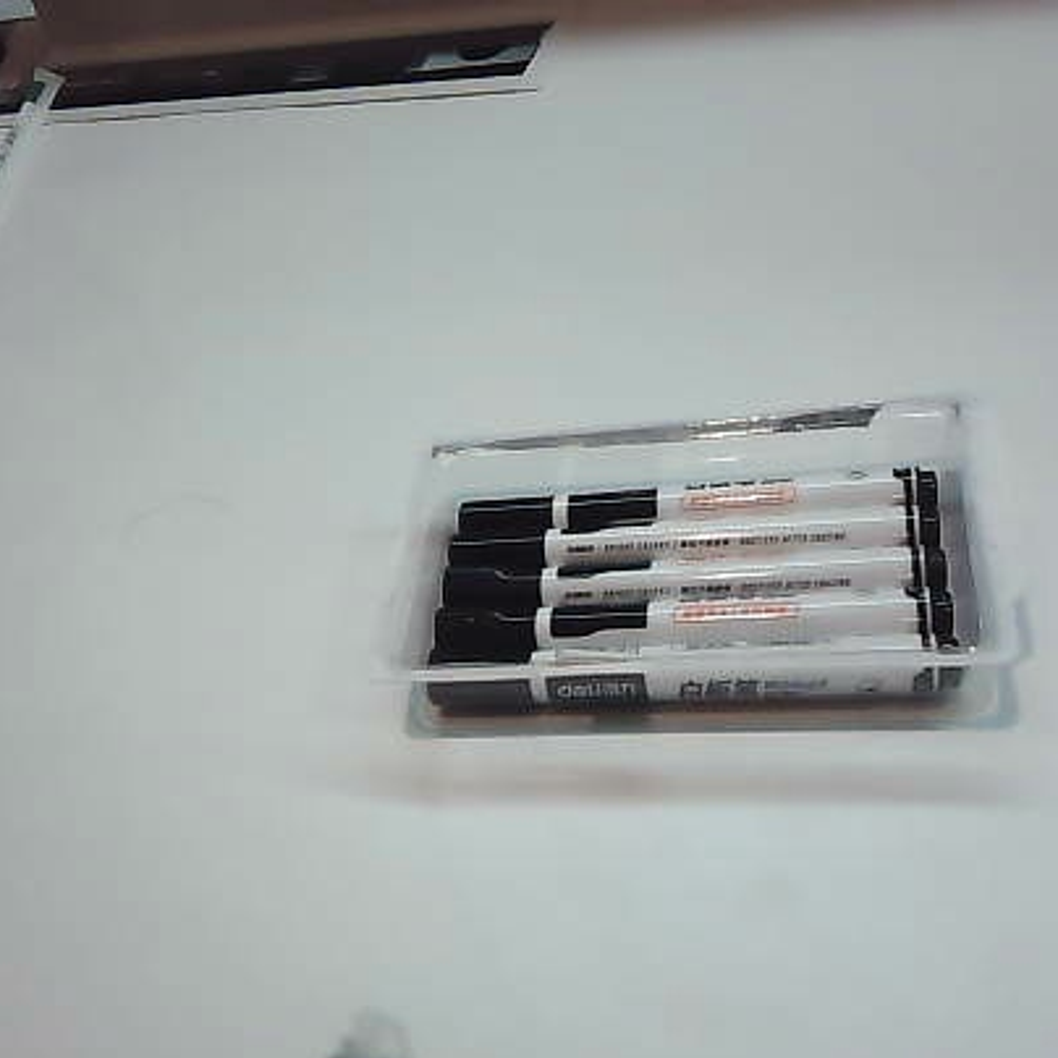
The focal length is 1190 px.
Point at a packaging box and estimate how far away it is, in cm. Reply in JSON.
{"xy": [978, 658], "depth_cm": 30.5}
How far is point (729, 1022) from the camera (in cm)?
27.5
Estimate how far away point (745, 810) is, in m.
0.309
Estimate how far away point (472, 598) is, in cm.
36.0
